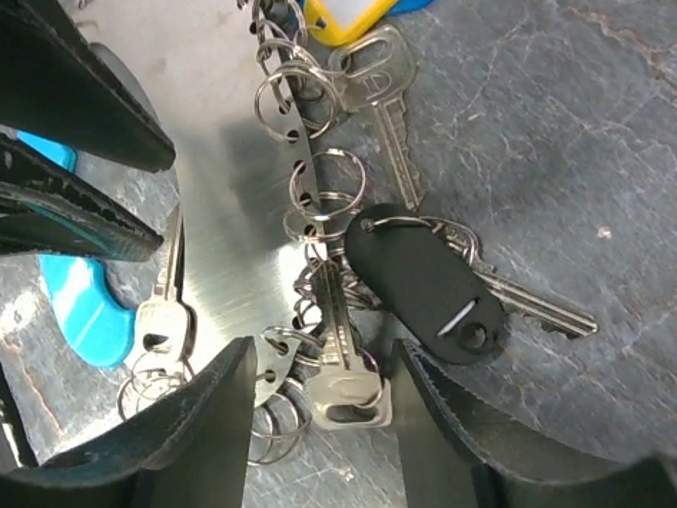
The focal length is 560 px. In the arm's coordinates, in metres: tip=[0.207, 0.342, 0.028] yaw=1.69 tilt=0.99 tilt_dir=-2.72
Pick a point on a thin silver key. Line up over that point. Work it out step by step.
Thin silver key: at (372, 88)
Spot straight below the gripper: (334, 352)
Error right in the picture ≈ 0.010 m
Error up in the picture ≈ 0.075 m
Picture right, in the arm's axes = (cos(yaw), sin(yaw)) = (cos(1.69), sin(1.69)) = (-0.119, 0.993)
Picture up, in the arm's axes = (-sin(yaw), cos(yaw)) = (-0.993, -0.119)
Move = error right × picture right + error up × picture up = 0.010 × (-0.119, 0.993) + 0.075 × (-0.993, -0.119) = (-0.076, 0.001) m
Goal = tip + move = (0.207, 0.342) + (-0.076, 0.001) = (0.131, 0.343) m
Length of the move = √((-0.076)² + 0.001²) = 0.076 m
Lined up to begin with (within 0.02 m)? 0.076 ≥ 0.02, so no
